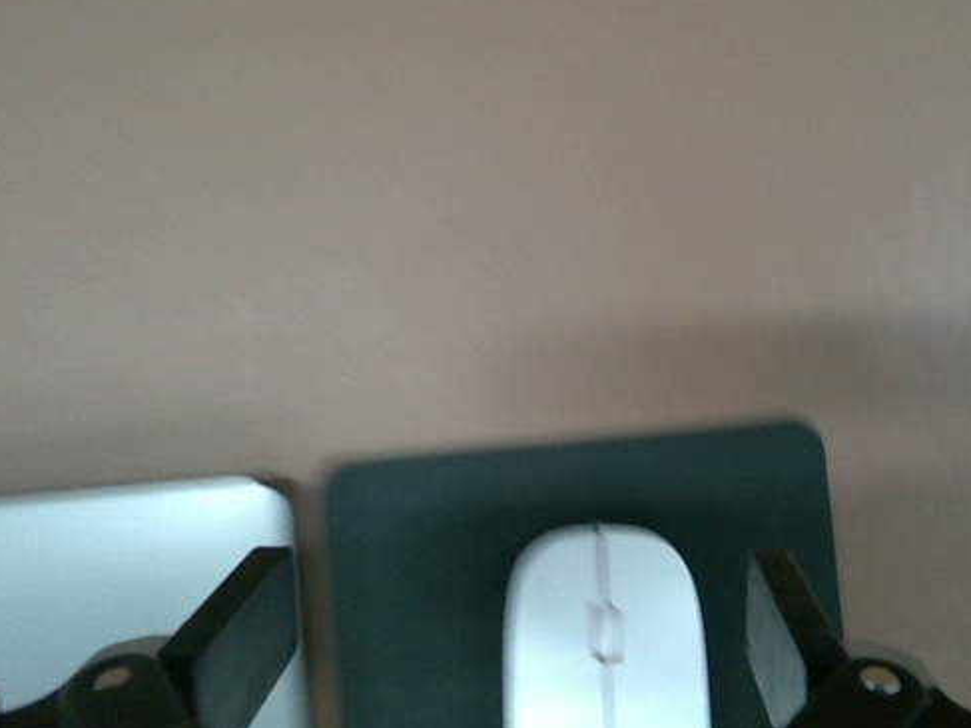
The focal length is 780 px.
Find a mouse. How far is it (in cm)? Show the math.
Position in the image: (607, 691)
Edges: (505, 647), (704, 647)
Apparent size = 704 − 505 = 199 px
Actual size ≈ 6.0 cm
Depth = focal length × actual size ÷ apparent size = 780 × 6.0 ÷ 199 = 23.5 cm
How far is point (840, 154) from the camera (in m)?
0.263
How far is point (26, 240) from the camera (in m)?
0.266
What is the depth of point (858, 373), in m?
0.258
